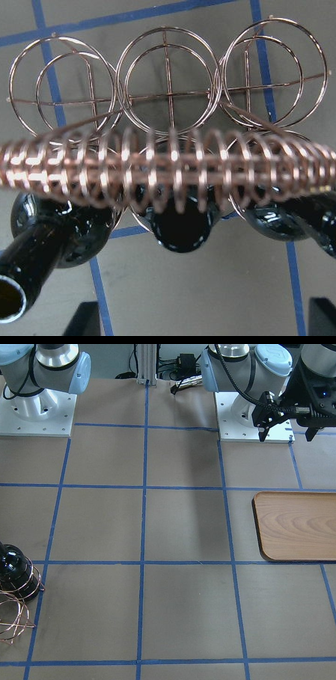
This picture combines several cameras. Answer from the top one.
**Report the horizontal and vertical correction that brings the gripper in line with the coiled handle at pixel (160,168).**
1.8 cm left, then 6.4 cm up

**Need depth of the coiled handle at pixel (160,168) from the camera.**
14.6 cm

